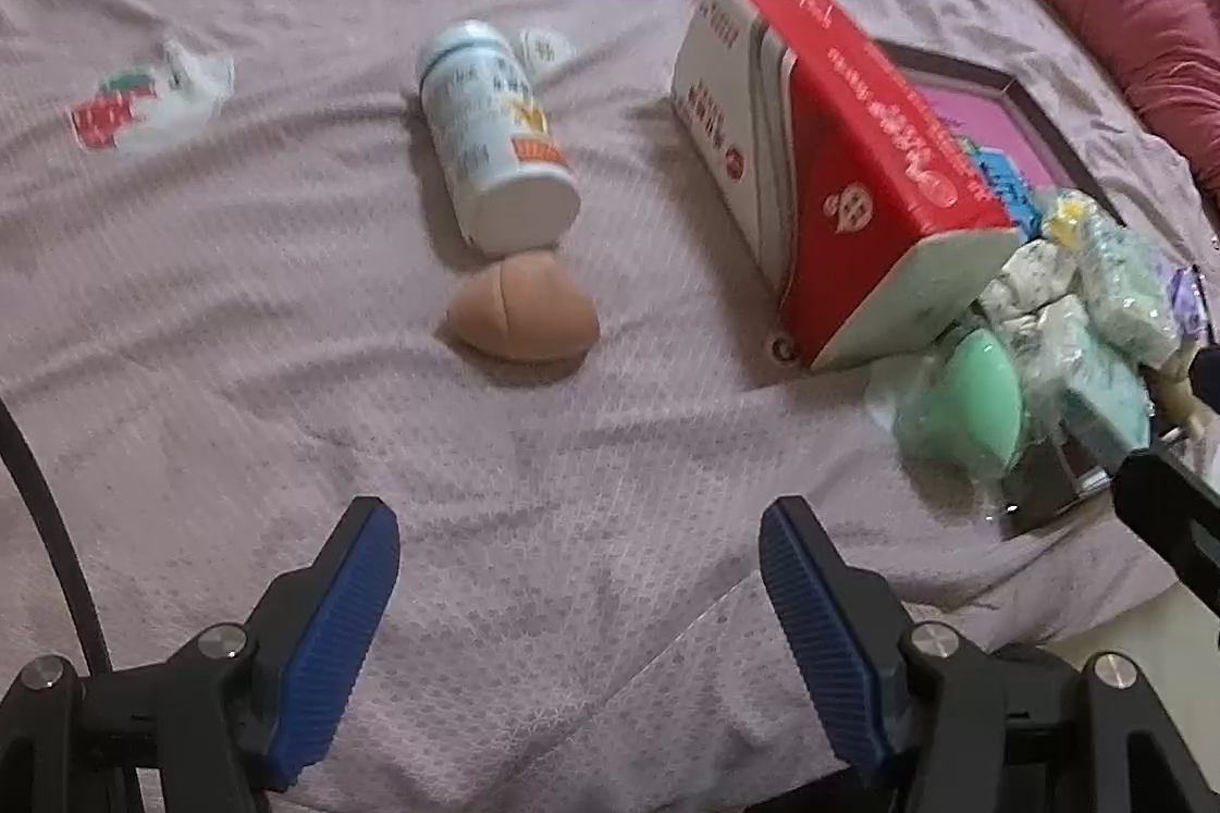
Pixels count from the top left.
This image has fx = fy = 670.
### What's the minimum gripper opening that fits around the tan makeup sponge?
About 0.053 m.

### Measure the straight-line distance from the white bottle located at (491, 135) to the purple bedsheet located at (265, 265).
About 0.102 m.

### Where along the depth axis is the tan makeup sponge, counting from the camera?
About 0.226 m.

